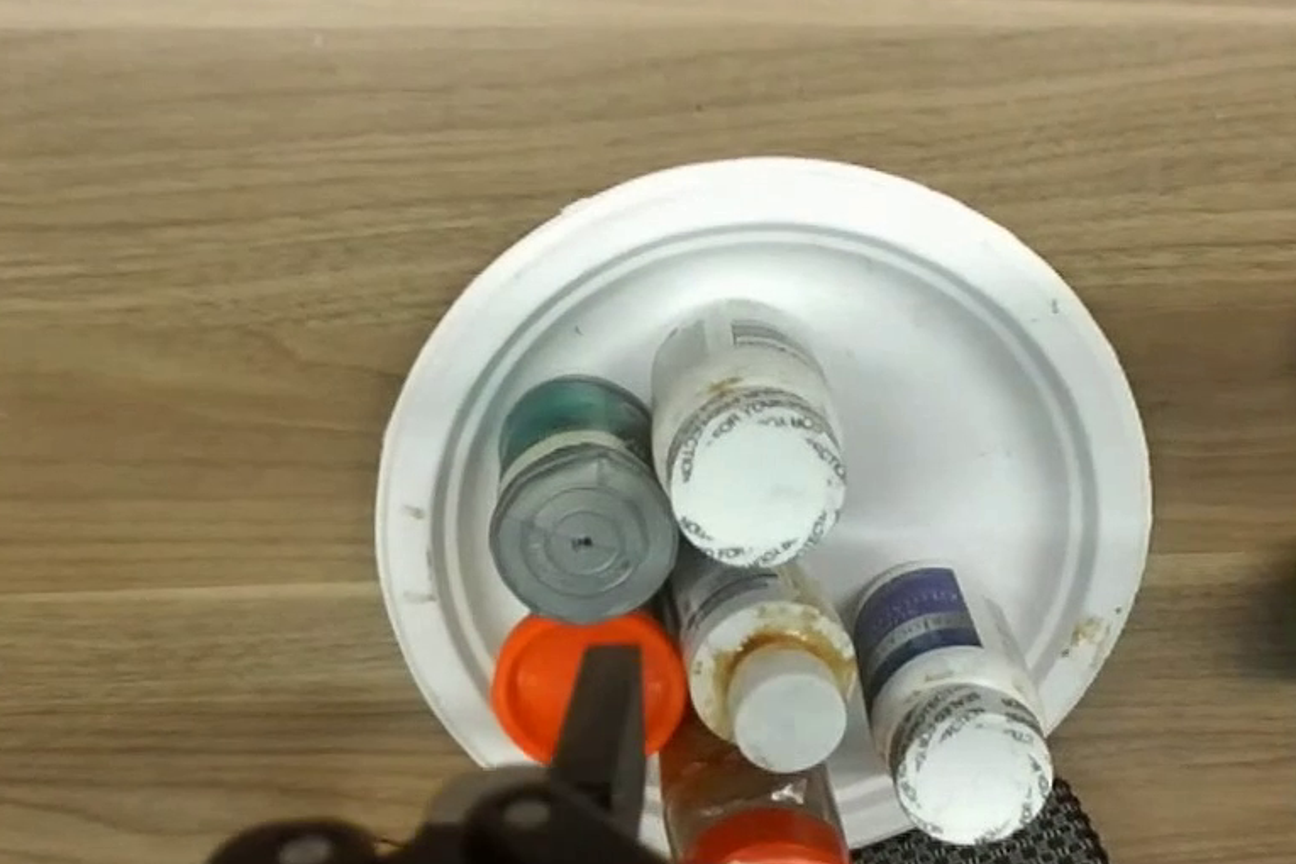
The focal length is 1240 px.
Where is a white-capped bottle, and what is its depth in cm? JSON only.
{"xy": [947, 681], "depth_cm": 31.8}
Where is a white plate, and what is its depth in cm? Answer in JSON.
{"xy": [954, 337], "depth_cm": 34.7}
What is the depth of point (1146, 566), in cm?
38.8
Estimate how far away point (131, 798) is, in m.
0.392
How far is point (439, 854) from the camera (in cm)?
11.6
